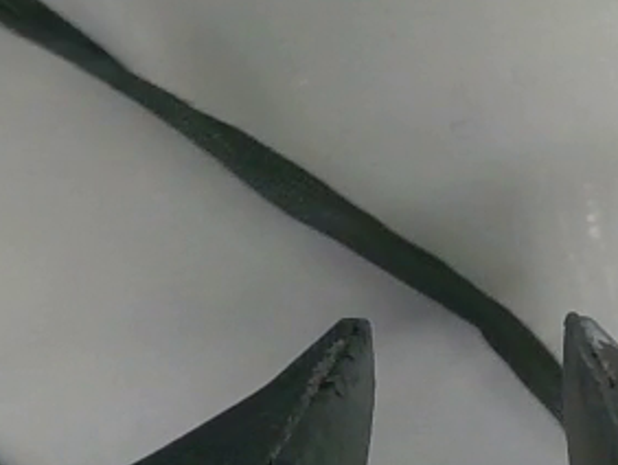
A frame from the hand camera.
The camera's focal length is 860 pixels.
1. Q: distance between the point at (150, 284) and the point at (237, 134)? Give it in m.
0.037 meters
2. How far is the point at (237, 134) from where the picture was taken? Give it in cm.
16.4 centimeters
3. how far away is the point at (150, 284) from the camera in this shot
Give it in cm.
17.9 centimeters
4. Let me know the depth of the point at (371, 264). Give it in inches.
6.7 inches
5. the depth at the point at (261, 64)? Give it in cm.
15.8 centimeters
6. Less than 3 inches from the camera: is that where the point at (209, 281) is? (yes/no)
no
